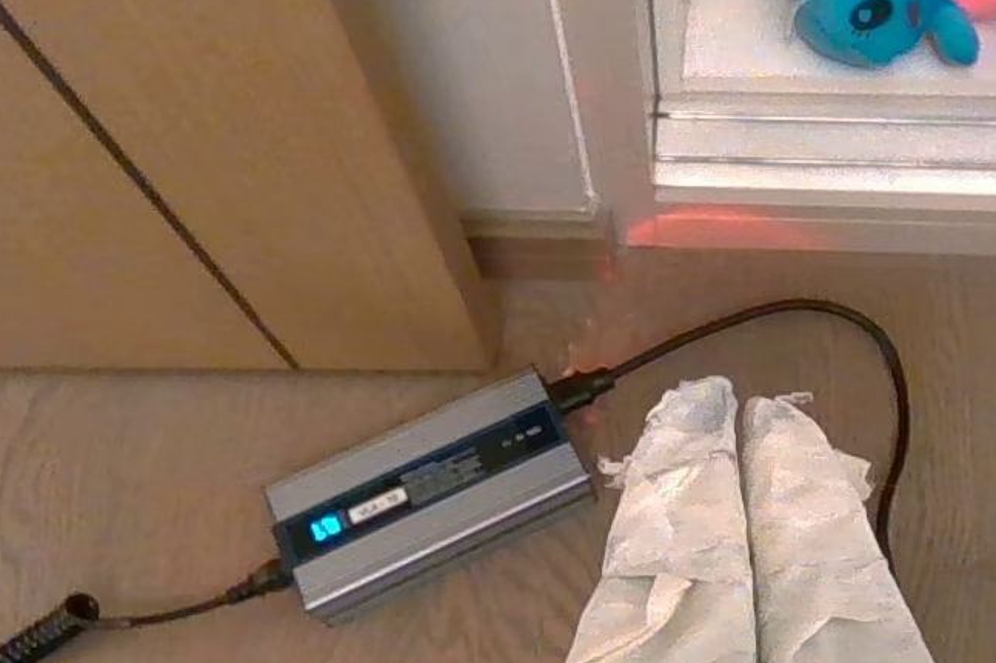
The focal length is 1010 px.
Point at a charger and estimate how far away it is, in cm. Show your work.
Pixel: (431, 486)
Edge pixels: (279, 561), (564, 430)
Size in pixels = sqrt((564 - 279)**2 + (561 - 430)**2) = 314 px
Actual size ~ 23.0 cm
Distance = focal length * actual size / size in pixels = 1010 * 23.0 / 314 = 74.0 cm
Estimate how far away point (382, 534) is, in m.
0.74
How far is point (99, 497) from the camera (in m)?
0.82
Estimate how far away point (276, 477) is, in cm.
81.9
